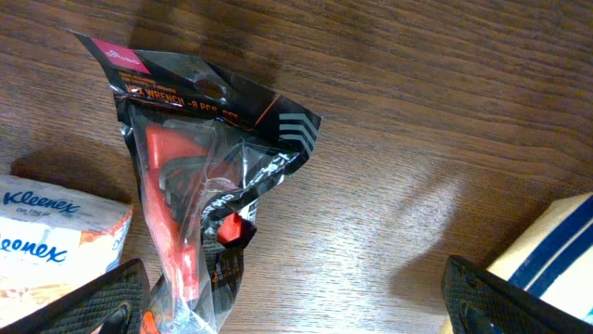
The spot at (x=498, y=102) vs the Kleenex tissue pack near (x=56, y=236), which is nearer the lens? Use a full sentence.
Between the spot at (x=498, y=102) and the Kleenex tissue pack near (x=56, y=236), the lens is nearest to the Kleenex tissue pack near (x=56, y=236).
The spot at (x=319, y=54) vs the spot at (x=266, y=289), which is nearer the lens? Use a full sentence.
Between the spot at (x=319, y=54) and the spot at (x=266, y=289), the lens is nearest to the spot at (x=319, y=54).
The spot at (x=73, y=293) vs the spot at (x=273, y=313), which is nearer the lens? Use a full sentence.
Between the spot at (x=73, y=293) and the spot at (x=273, y=313), the lens is nearest to the spot at (x=73, y=293).
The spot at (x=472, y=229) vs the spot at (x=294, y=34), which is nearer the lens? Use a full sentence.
Between the spot at (x=472, y=229) and the spot at (x=294, y=34), the lens is nearest to the spot at (x=294, y=34).
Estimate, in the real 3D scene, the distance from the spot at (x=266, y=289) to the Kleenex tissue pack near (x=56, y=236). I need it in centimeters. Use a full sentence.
A straight line from the spot at (x=266, y=289) to the Kleenex tissue pack near (x=56, y=236) would be 10.5 centimeters long.
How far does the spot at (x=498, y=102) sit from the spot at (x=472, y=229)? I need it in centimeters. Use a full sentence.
A string stretched from the spot at (x=472, y=229) to the spot at (x=498, y=102) would measure 7.2 centimeters.
